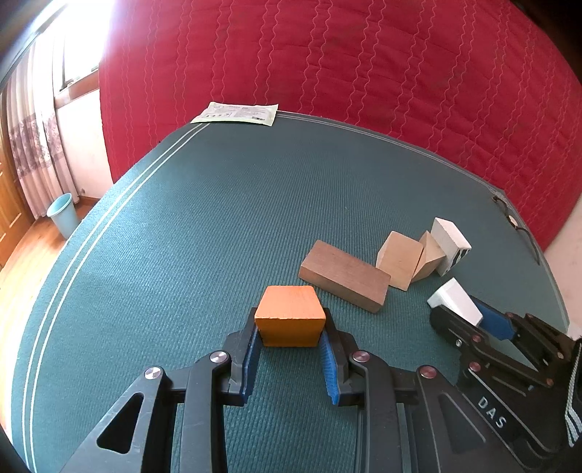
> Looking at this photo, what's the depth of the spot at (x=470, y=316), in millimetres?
123 mm
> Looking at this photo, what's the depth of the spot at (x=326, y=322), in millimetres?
107 mm
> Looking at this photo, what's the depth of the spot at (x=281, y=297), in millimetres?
112 mm
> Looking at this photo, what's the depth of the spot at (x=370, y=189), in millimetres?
240 mm
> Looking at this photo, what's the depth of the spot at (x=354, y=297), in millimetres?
140 mm
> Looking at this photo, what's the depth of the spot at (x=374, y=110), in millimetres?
373 mm
